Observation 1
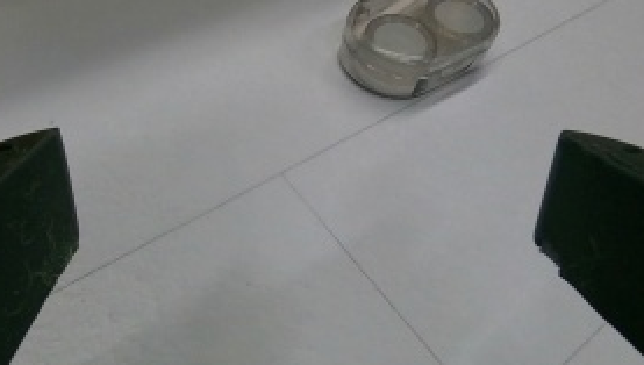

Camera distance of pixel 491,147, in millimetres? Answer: 183 millimetres
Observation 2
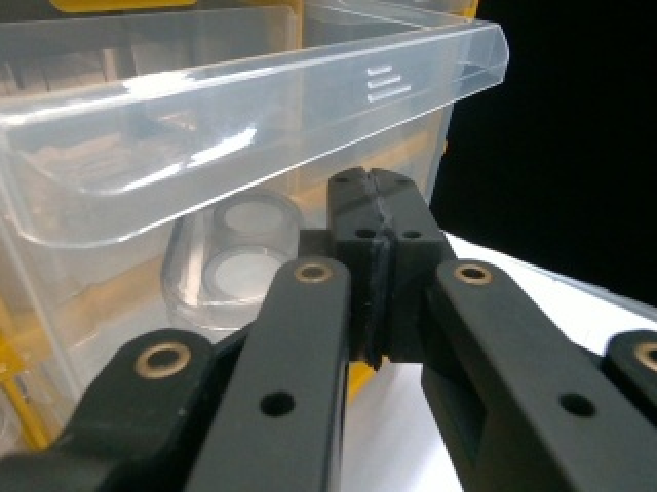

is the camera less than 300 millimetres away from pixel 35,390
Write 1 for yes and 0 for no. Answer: 1
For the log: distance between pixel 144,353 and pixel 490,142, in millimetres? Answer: 1093 millimetres
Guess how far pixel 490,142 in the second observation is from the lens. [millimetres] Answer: 1044 millimetres
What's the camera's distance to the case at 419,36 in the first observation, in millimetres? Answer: 187 millimetres
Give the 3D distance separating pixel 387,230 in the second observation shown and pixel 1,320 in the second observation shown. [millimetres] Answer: 103 millimetres
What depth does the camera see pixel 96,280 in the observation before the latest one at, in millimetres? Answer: 130 millimetres
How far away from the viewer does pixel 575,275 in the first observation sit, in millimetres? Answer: 89 millimetres
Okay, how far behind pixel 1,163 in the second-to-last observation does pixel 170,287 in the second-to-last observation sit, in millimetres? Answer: 61 millimetres
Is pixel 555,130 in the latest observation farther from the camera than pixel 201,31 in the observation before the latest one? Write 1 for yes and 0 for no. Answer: 1
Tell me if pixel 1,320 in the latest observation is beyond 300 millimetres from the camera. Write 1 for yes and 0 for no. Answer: 0
